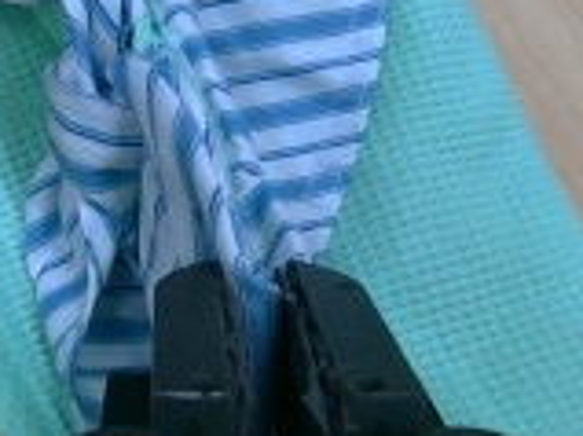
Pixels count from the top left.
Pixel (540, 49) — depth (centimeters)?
20.6 centimeters
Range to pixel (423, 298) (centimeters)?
15.6 centimeters
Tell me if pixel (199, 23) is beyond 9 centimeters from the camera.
yes
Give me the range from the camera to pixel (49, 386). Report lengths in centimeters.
13.7 centimeters
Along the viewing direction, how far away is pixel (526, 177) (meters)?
0.169 meters
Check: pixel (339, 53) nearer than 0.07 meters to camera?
no
